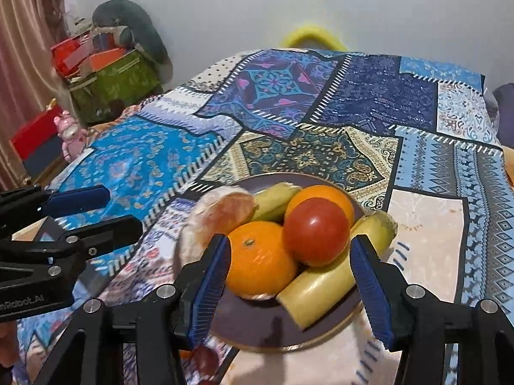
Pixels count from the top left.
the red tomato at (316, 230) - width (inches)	1.8
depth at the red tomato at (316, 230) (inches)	6.7
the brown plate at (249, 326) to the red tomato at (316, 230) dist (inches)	4.1
